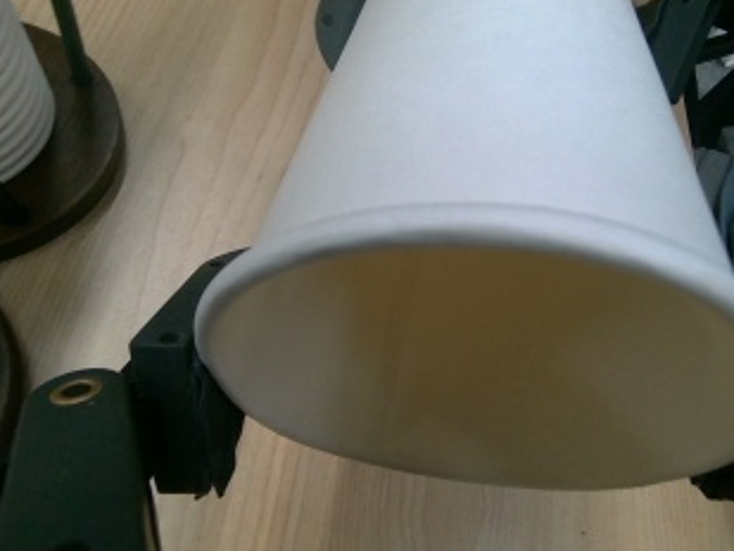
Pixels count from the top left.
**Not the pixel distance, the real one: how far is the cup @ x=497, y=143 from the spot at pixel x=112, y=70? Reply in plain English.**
Around 22.4 cm, point to point.

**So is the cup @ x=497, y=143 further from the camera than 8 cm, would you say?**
nope

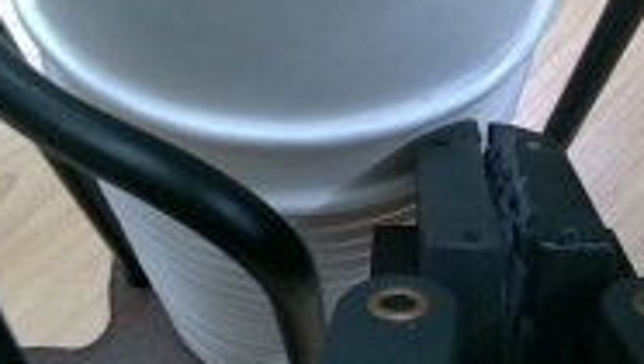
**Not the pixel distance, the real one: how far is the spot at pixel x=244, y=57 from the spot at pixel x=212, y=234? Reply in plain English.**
Around 1.7 cm, point to point.

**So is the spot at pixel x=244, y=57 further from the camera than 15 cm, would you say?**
nope

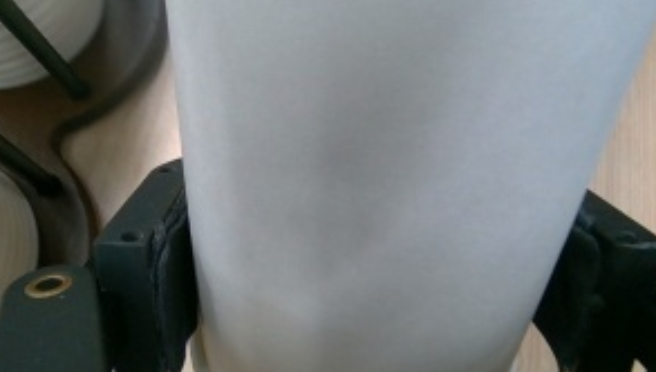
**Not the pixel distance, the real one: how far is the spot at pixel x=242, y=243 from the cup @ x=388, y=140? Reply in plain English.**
Around 2.4 cm, point to point.

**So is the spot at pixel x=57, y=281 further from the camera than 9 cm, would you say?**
nope

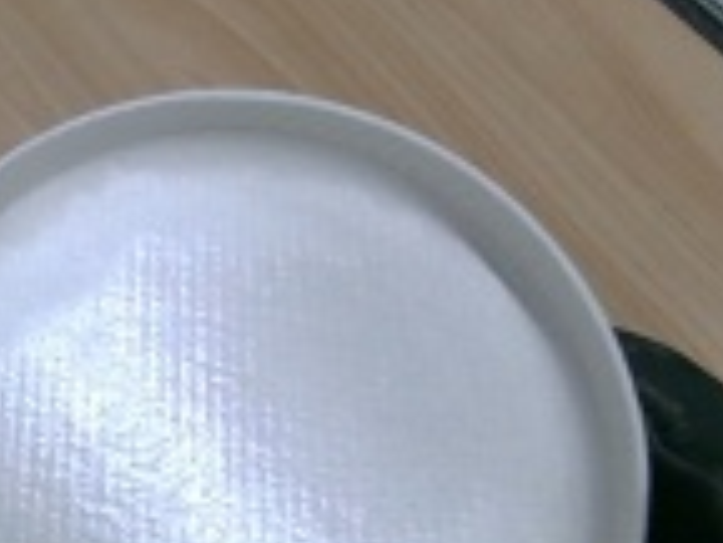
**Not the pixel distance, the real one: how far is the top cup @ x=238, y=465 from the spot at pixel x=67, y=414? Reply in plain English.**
Around 1.3 cm, point to point.

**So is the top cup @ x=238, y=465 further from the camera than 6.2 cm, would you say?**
yep

